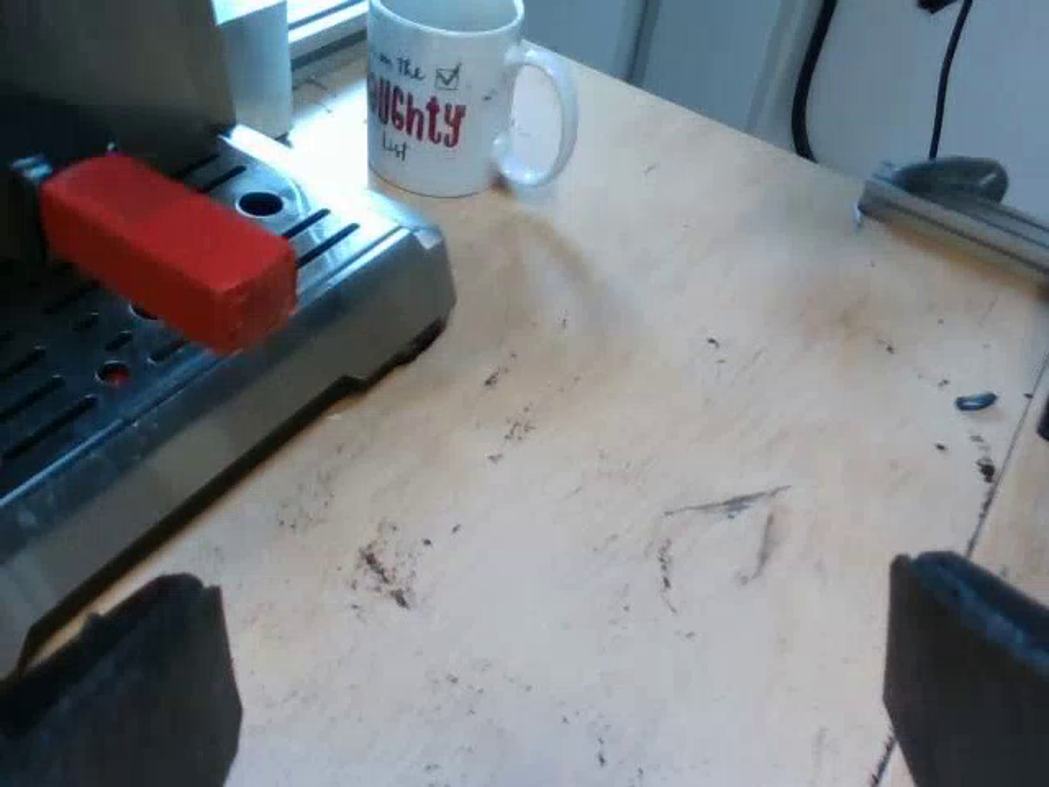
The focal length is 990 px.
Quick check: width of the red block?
24 millimeters
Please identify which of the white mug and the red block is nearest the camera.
the red block
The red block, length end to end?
50 millimeters
